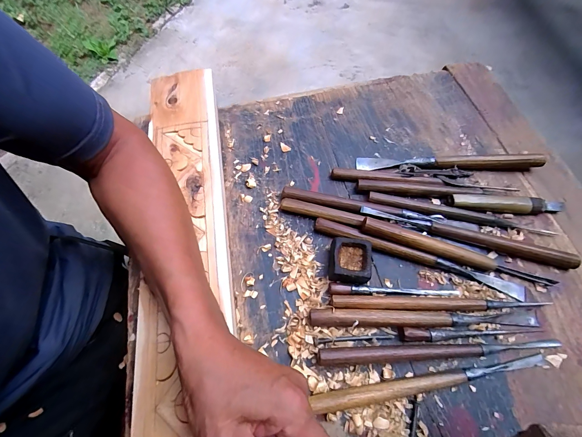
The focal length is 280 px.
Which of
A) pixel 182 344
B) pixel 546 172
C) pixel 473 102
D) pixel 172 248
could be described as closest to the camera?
pixel 182 344

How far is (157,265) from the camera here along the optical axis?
0.249m

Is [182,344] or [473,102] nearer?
[182,344]

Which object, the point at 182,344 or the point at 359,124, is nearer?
the point at 182,344

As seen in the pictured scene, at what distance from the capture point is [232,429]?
18.8cm

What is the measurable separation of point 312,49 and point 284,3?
1.611 ft

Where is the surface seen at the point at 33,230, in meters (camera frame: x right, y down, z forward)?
(-0.271, 0.013, 0.292)

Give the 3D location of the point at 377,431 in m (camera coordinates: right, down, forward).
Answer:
(0.083, 0.203, 0.265)

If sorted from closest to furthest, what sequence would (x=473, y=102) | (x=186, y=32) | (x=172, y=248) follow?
1. (x=172, y=248)
2. (x=473, y=102)
3. (x=186, y=32)

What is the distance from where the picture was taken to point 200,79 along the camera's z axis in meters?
0.447

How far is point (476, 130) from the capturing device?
42.3 cm

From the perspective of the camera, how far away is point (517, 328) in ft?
0.998

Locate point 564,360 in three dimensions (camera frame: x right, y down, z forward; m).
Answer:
(0.287, 0.149, 0.291)

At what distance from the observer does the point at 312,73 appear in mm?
1239

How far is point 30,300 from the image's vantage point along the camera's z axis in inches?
11.33

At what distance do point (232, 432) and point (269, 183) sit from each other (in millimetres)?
284

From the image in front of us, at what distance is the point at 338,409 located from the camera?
0.264 meters

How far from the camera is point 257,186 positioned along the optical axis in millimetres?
392

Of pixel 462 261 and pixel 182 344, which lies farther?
pixel 462 261

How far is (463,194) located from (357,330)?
0.227m

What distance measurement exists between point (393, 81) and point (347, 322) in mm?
407

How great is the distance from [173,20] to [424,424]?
175.1cm

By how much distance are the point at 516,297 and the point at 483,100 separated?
0.313 meters
